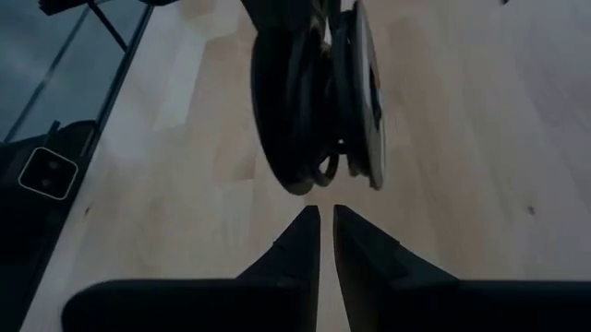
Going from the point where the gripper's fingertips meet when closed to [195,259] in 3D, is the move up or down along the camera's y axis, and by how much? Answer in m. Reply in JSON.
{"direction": "down", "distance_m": 0.052}

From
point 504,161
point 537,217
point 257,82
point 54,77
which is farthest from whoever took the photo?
point 54,77

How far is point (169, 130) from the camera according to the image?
1.032 ft

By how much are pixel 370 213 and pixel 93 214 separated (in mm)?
259

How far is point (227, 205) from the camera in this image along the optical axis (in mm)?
248

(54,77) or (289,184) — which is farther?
(54,77)

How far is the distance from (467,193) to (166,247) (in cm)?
23.0

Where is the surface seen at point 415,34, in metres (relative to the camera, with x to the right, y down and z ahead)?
(0.109, -0.125, 0.280)

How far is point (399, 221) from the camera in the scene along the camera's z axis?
20.1 centimetres

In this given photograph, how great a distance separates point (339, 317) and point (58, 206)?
0.29 metres

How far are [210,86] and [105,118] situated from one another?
141 millimetres

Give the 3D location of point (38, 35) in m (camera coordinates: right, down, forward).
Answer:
(-2.031, -1.037, 2.329)

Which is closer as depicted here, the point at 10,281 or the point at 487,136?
the point at 487,136

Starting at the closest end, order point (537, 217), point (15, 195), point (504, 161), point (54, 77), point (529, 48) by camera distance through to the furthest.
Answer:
point (537, 217) → point (504, 161) → point (529, 48) → point (15, 195) → point (54, 77)

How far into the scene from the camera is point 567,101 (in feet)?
0.68

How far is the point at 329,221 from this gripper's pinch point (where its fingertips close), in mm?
109

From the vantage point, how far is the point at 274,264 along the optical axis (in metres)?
0.07

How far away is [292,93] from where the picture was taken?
96 millimetres

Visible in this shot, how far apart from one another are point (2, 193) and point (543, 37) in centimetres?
48.0

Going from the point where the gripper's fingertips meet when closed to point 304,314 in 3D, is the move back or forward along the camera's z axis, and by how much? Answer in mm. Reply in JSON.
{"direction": "back", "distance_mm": 53}

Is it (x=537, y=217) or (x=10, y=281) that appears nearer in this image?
(x=537, y=217)

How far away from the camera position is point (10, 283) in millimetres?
272

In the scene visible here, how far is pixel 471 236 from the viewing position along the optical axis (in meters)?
0.18

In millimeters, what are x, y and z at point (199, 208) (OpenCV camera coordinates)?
(-83, 35, 254)

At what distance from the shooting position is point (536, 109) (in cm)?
21.1

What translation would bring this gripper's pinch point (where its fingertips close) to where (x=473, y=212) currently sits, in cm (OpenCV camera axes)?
(10.1, 1.0, 8.2)

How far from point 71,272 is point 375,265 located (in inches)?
11.80
